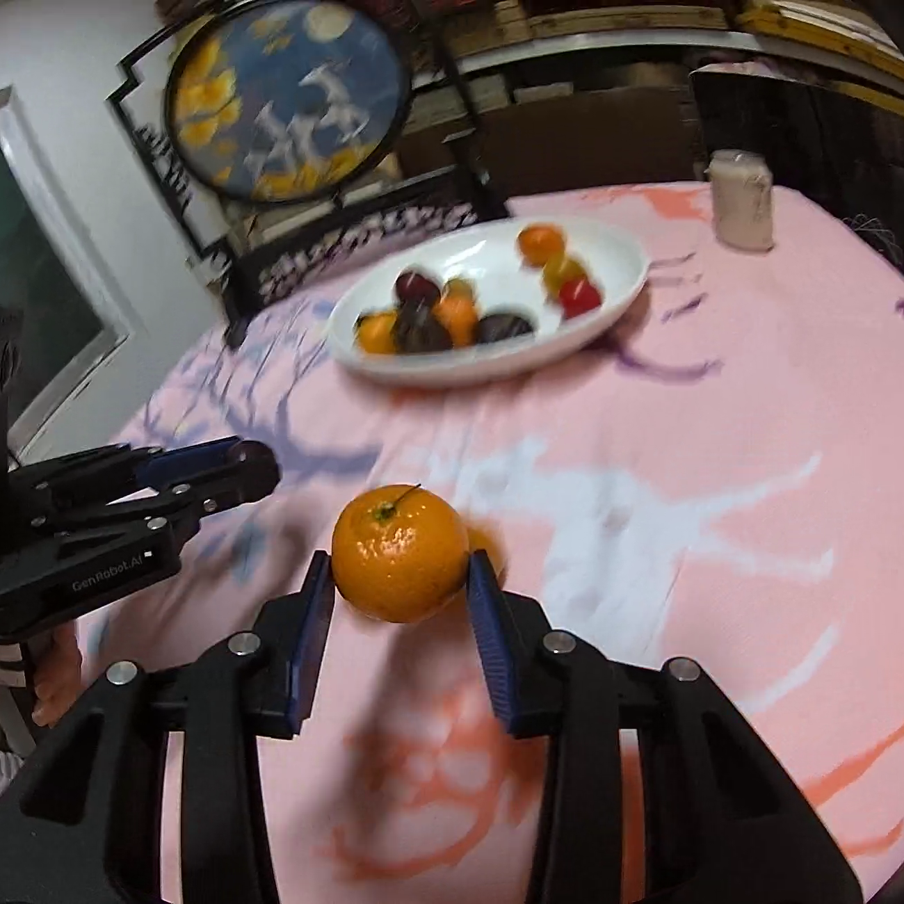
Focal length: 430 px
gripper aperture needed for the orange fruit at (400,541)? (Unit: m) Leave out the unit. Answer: 0.040
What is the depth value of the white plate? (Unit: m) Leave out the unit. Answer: 0.387
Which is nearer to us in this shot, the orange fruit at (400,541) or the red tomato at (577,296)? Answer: orange fruit
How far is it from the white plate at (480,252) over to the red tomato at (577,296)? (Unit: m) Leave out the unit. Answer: 0.176
